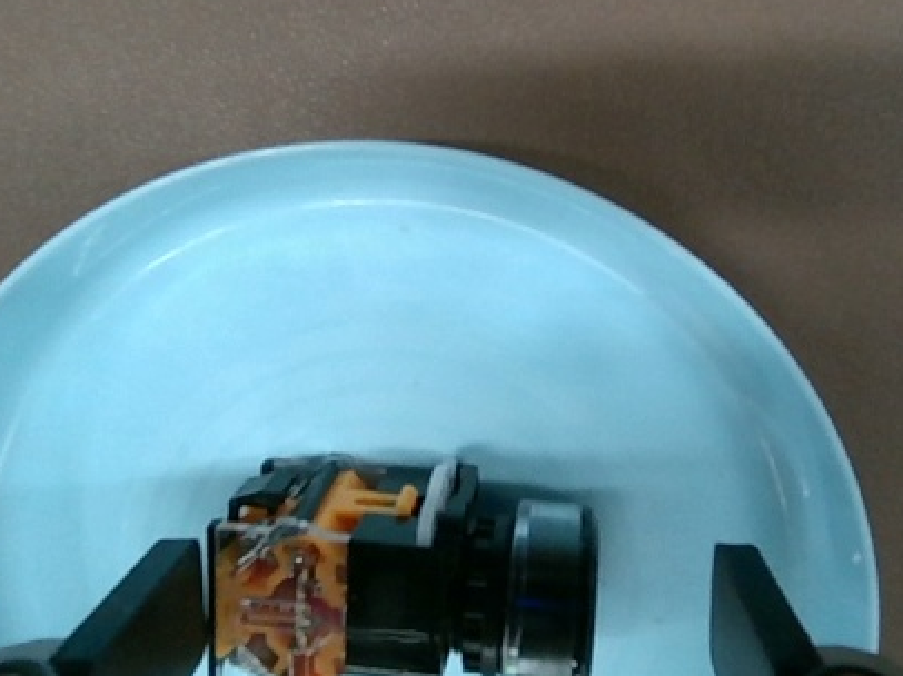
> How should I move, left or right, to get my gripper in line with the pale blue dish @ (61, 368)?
left
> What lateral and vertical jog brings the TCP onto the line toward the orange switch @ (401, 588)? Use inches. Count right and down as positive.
-0.3, -0.4
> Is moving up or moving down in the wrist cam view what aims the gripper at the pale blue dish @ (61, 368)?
up
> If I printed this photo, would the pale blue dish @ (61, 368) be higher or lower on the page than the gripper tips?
higher
